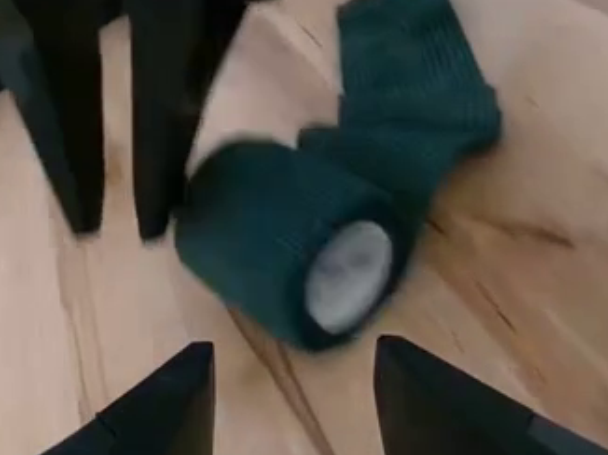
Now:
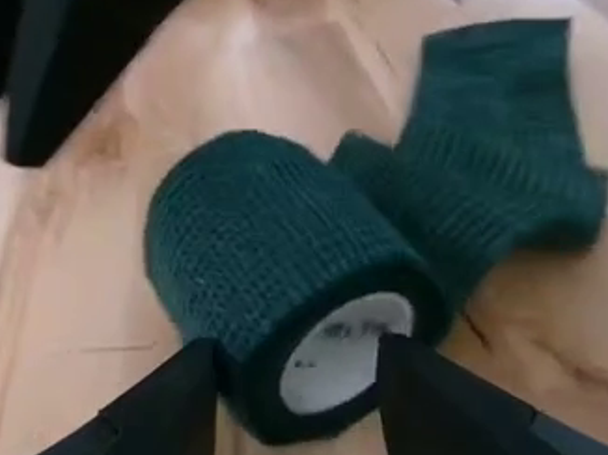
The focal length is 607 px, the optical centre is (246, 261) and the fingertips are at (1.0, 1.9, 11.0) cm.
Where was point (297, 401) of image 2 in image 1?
[323, 319]
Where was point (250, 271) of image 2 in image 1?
[259, 244]
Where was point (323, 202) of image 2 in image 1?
[300, 179]
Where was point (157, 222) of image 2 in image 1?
[184, 229]
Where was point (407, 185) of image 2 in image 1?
[356, 138]
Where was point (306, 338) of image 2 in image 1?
[312, 275]
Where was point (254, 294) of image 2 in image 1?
[266, 258]
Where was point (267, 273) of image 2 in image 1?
[272, 242]
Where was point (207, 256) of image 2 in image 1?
[225, 241]
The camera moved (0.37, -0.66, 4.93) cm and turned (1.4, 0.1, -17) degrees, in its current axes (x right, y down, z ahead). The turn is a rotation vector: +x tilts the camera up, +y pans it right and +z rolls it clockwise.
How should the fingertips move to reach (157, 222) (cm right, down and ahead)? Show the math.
Same point in image 1: (184, 229)
Lens distortion: small
Without the rotation = (184, 229) rotated by (-1.4, -0.1, 17) degrees = (193, 227)
Parallax in x = 193 − 157 = 36 px
Pixels from centre = 193 − 246 = -53 px
Depth = (focal length × move right − pixels from centre × move ahead) ÷ parallax = (607 × 0.37 − (-53) × 4.93) ÷ 36 = (224.59 − (-261.29)) ÷ 36 = 485.88 ÷ 36 = 13.5 cm
Right of the camera = (x − centre x) × depth ÷ focal length = (157 − 246) × 13.5 ÷ 607 = -2.0 cm
Down from the camera = (y − centre y) × depth ÷ focal length = (222 − 261) × 13.5 ÷ 607 = -0.9 cm
Offset = (right, down, depth) − fingertips = (-2.0, -0.9, 13.5) − (1.0, 1.9, 11.0) = (-3.0, -2.8, 2.5) cm
If I closed now, would that point be between the fingertips? no
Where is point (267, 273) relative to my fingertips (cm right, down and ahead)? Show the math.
Same point in image 1: (272, 242)
Lens distortion: small
Without the rotation = (272, 242) rotated by (-1.4, -0.1, 17) degrees = (273, 265)
Parallax in y = 265 − 273 = -8 px, too small to triangulate
Estimated depth ≈ 11.1 cm
Right of the camera = (x − centre x) × depth ÷ focal length = (267 − 246) × 11.1 ÷ 607 = 0.4 cm
Down from the camera = (y − centre y) × depth ÷ focal length = (273 − 261) × 11.1 ÷ 607 = 0.2 cm
Offset = (right, down, depth) − fingertips = (0.4, 0.2, 11.1) − (1.0, 1.9, 11.0) = (-0.6, -1.7, 0.1) cm
If I closed now, would that point be between the fingertips? maybe
